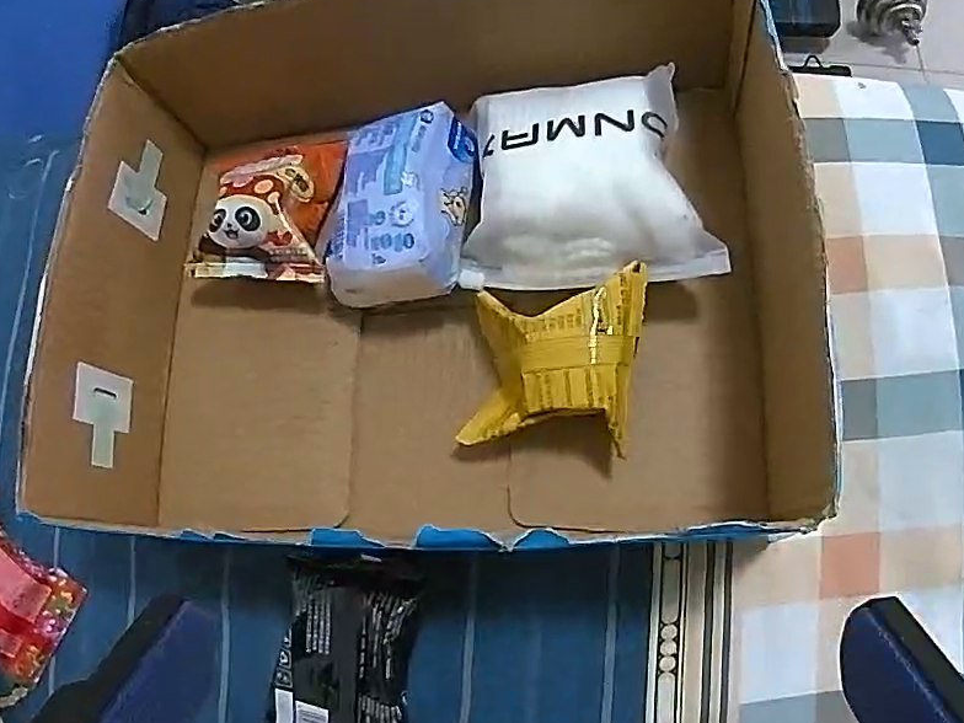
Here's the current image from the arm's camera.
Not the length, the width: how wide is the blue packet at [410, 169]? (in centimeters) 6.3 centimeters, roughly.
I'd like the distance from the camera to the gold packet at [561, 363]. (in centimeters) That's 31.0 centimeters.
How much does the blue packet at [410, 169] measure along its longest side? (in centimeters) Roughly 9.6 centimeters.
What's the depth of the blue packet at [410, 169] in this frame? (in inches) Roughly 13.4 inches.
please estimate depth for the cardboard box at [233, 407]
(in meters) Close to 0.385 meters.
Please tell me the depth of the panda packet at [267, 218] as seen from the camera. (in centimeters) Approximately 35.6 centimeters.
